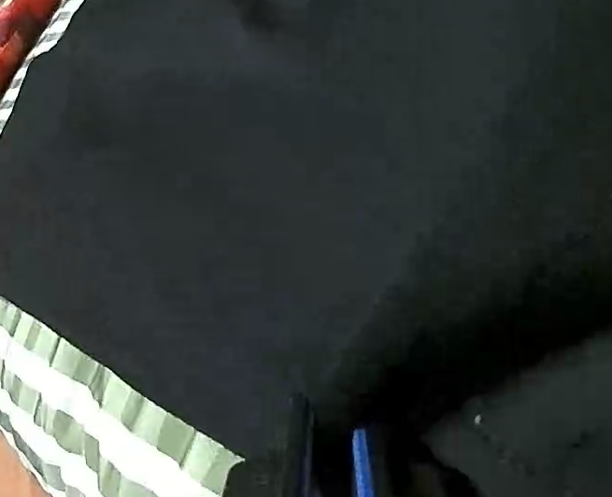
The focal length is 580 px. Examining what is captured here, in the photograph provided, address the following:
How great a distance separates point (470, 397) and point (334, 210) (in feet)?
0.23

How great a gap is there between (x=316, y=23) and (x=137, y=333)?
0.412 ft

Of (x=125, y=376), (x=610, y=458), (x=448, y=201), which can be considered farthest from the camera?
(x=125, y=376)

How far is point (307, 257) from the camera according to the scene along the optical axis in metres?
0.16

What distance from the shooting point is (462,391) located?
116mm

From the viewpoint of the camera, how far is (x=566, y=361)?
0.11 m

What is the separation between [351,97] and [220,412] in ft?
0.33

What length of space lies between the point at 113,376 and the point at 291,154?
0.11 meters

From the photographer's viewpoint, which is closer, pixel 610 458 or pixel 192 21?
pixel 610 458

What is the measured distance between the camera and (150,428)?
17.9cm

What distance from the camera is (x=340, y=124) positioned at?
0.17 meters

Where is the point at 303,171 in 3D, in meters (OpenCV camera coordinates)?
(-0.001, -0.024, 0.177)

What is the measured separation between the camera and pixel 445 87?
14.9 cm

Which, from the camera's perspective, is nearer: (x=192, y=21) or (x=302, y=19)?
(x=302, y=19)

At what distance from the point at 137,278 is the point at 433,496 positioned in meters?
0.15

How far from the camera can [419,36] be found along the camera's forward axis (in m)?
0.16

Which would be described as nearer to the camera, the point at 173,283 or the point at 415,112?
the point at 415,112

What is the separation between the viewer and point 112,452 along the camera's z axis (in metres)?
0.19

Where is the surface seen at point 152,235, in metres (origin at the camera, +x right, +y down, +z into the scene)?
(-0.058, -0.005, 0.213)

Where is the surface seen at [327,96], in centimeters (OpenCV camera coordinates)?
(0.7, -4.8, 17.8)

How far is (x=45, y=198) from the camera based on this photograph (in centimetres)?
28.3

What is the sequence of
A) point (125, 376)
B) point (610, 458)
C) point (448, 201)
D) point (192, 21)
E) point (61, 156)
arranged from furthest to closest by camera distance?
1. point (61, 156)
2. point (192, 21)
3. point (125, 376)
4. point (448, 201)
5. point (610, 458)

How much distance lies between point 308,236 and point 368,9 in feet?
0.25
